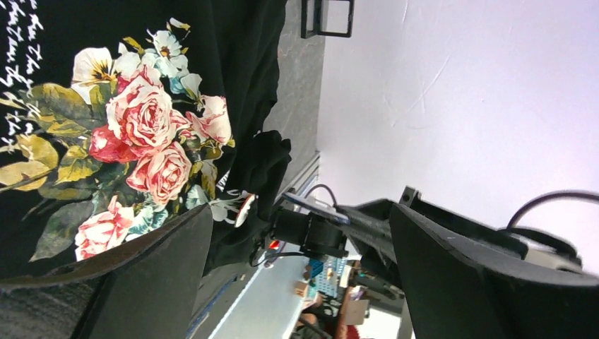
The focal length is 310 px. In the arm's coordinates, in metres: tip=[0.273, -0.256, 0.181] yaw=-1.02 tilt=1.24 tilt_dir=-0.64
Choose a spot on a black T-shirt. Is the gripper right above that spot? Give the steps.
Black T-shirt: at (138, 79)
Spot straight below the gripper: (60, 156)
Gap right in the picture ≈ 0.076 m
Gap up in the picture ≈ 0.033 m
Picture right, in the arm's axes = (cos(yaw), sin(yaw)) = (cos(-1.02), sin(-1.02)) = (0.523, -0.852)
Picture up, in the arm's axes = (-sin(yaw), cos(yaw)) = (0.852, 0.523)
Move = gap right · picture right + gap up · picture up = 0.076 · (0.523, -0.852) + 0.033 · (0.852, 0.523) = (0.068, -0.047) m
Target = tip + move = (0.273, -0.256) + (0.068, -0.047) = (0.341, -0.303) m
Distance to move = √(0.068² + (-0.047)²) = 0.083 m
Lined up (within 0.02 m)? 0.083 ≥ 0.02, so no
